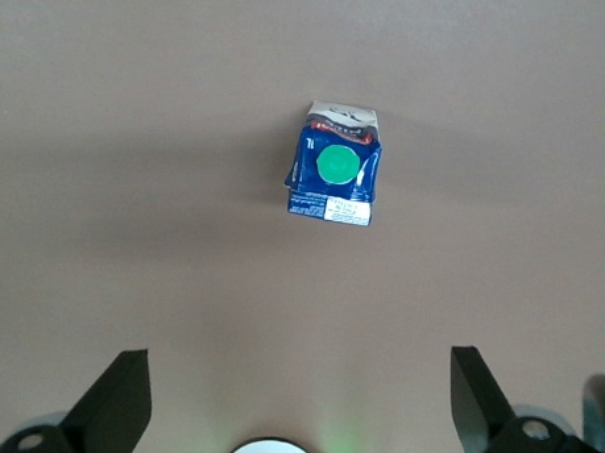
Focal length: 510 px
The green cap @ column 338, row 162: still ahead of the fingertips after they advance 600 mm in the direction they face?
no
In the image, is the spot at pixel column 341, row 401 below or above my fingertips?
below
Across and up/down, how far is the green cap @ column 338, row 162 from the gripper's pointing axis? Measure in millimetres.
right 17 mm; up 36 mm
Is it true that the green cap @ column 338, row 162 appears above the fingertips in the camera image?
yes
